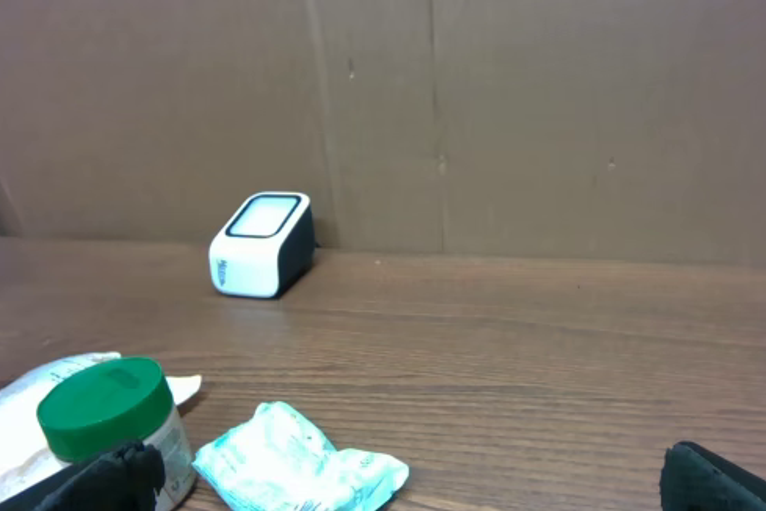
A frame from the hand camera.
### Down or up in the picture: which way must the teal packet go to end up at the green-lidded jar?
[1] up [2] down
[1] up

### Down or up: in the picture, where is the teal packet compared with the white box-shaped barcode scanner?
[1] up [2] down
[2] down

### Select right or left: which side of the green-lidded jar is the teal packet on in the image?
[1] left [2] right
[2] right

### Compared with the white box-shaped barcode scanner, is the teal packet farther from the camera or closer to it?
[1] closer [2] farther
[1] closer

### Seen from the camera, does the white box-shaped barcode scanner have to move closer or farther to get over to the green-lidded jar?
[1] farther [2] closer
[2] closer

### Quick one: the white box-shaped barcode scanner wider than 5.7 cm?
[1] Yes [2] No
[1] Yes

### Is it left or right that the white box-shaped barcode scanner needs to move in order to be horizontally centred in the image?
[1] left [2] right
[2] right

